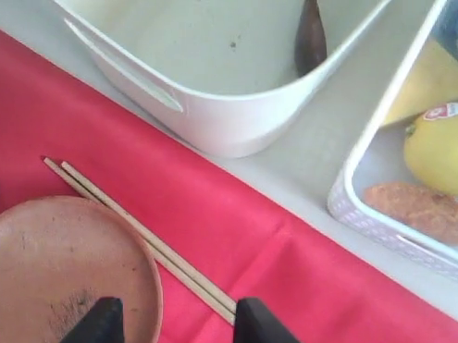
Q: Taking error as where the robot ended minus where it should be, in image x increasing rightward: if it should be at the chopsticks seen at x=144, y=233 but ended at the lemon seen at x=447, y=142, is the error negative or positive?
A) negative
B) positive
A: B
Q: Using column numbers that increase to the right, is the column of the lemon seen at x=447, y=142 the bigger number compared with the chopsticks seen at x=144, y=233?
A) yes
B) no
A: A
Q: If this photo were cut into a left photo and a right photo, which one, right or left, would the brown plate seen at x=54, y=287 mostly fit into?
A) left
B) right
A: A
